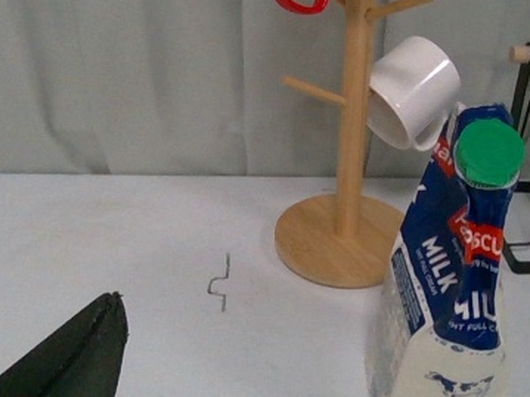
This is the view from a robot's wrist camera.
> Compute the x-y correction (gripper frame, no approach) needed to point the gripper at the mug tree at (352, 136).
1.2 inches right / 5.4 inches down
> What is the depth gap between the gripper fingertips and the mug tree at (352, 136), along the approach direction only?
roughly 13.4 inches
